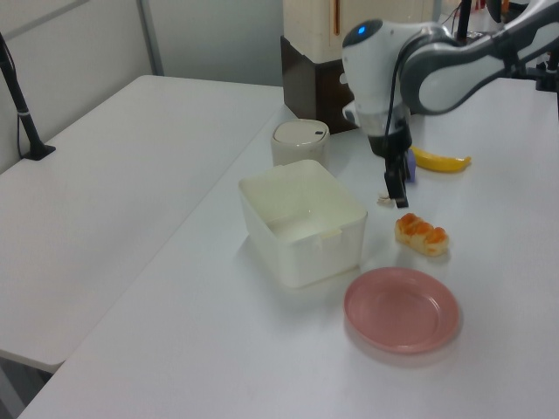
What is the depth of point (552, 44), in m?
0.749
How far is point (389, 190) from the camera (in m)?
0.966
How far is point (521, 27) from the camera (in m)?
0.733
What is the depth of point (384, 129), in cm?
90.9
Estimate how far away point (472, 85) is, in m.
0.770
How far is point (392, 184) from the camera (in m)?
0.960
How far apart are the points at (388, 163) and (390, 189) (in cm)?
4.8
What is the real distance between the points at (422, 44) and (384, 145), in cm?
19.7
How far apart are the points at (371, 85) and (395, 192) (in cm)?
22.0
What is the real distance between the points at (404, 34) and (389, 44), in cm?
2.8
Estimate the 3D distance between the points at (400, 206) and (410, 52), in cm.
31.0
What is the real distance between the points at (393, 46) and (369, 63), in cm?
4.8
